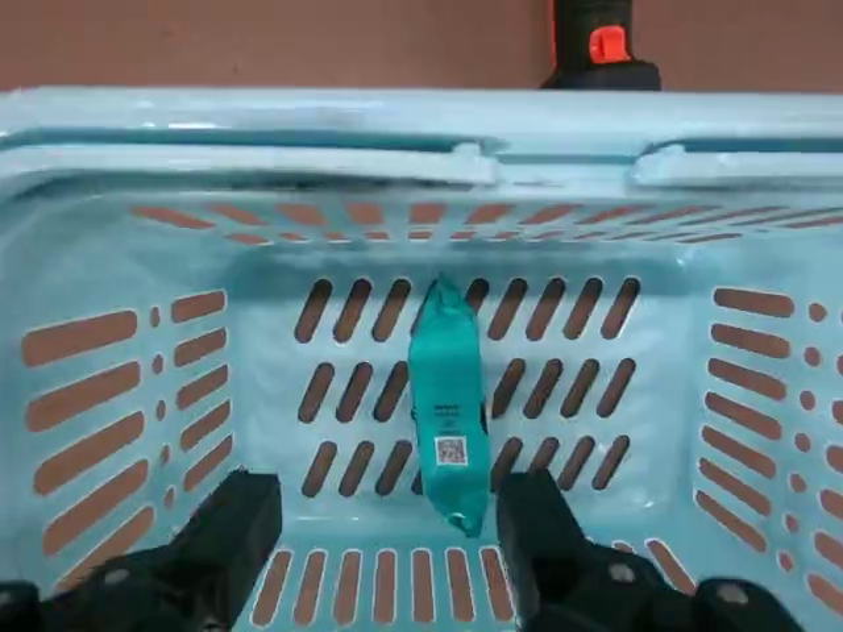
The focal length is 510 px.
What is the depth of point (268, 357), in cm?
28.9
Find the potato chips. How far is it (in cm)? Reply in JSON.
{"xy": [445, 410], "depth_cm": 25.0}
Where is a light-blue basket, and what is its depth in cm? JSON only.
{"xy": [264, 161], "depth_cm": 10.6}
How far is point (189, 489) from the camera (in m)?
0.231
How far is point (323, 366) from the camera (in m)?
0.292
